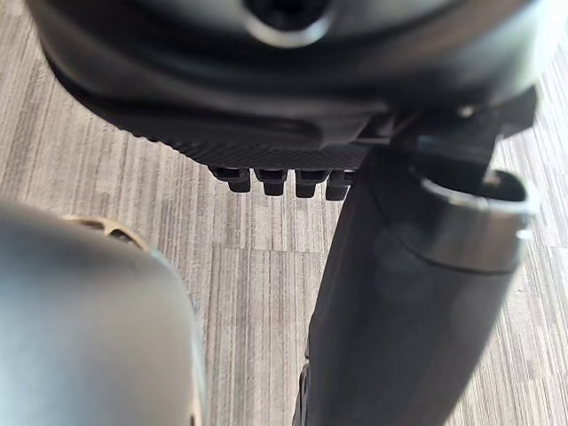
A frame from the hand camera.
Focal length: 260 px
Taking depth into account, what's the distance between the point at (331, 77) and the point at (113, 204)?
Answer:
About 617 millimetres.
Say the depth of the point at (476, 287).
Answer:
About 46 millimetres.
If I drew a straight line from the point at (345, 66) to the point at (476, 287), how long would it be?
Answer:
About 44 millimetres.
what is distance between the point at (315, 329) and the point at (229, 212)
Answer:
About 580 millimetres.
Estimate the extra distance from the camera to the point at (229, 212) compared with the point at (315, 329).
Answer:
About 554 millimetres.
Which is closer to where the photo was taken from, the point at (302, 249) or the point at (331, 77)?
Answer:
The point at (331, 77).
